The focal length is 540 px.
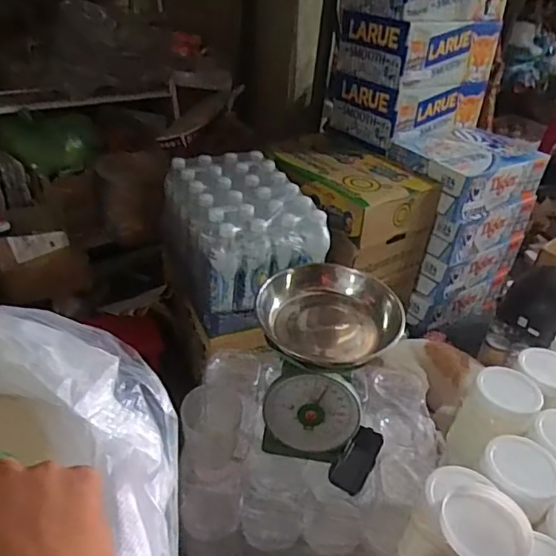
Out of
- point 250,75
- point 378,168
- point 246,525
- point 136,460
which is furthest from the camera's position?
point 250,75

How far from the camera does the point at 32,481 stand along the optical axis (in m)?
0.28

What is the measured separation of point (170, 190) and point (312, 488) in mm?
752

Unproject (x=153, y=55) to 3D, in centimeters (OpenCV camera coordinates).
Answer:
(-36.5, -65.1, 158.6)

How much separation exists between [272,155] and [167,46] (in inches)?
20.22

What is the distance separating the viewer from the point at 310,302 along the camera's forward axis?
782 millimetres

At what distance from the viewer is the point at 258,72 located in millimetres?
1964

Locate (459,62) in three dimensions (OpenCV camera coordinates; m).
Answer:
(0.484, -0.575, 1.454)

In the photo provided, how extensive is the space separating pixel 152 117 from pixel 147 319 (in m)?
0.69

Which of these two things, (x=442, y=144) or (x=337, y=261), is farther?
(x=442, y=144)

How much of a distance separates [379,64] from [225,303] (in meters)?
0.77

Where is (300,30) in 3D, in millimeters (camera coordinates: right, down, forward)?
(78, -851, 1865)

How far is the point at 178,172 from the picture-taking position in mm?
1263

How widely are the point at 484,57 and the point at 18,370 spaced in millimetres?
1488

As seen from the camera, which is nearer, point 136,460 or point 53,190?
point 136,460

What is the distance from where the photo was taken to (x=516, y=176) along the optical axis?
4.642 ft

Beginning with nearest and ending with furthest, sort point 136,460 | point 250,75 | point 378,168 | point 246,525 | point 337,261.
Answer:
point 136,460 → point 246,525 → point 337,261 → point 378,168 → point 250,75

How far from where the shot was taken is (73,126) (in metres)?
1.51

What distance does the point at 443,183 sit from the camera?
51.90 inches

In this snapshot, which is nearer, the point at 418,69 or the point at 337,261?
the point at 337,261

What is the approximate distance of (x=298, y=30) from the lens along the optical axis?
6.113 ft

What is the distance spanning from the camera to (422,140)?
4.808 ft

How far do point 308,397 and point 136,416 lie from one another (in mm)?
404
